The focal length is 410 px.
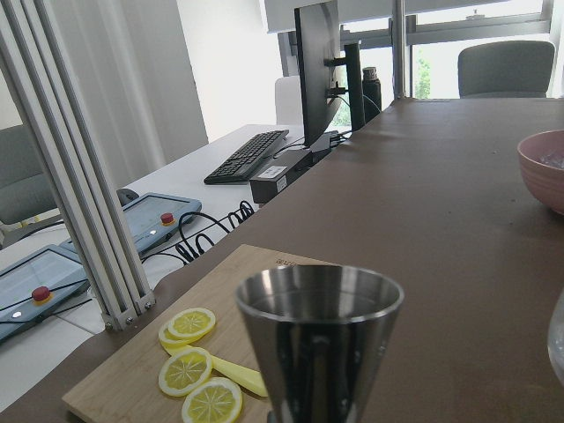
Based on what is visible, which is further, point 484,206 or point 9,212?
point 9,212

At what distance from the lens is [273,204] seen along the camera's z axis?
2.726 feet

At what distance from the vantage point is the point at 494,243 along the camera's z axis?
60.3cm

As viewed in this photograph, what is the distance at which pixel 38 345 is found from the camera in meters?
0.706

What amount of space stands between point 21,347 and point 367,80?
1205mm

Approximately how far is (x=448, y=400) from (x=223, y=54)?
244.8 cm

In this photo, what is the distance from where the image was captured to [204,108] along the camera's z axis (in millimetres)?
2408

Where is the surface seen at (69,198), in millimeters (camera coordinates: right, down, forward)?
(-240, -17, 462)

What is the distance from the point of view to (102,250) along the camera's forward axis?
1.658ft

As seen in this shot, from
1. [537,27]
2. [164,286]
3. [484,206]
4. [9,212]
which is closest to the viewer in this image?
[164,286]

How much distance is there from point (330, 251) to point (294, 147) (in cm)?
80.5

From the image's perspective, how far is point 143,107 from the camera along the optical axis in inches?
96.03

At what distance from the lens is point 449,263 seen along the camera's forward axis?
0.576 metres

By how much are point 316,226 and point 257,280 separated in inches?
19.86

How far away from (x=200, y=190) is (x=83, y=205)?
2.445 feet

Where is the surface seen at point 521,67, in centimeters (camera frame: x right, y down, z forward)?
(116.9, -71.8, 199.9)

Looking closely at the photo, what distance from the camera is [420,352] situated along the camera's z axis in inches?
17.61

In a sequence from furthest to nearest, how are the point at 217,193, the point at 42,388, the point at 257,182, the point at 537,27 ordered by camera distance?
the point at 537,27 → the point at 217,193 → the point at 257,182 → the point at 42,388

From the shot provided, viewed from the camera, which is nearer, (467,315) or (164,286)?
(467,315)

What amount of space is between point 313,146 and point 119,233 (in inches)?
32.90

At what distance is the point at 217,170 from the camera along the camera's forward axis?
1309 mm

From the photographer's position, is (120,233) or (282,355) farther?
(120,233)

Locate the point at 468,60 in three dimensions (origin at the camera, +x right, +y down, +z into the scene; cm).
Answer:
(94.7, -78.3, 208.5)
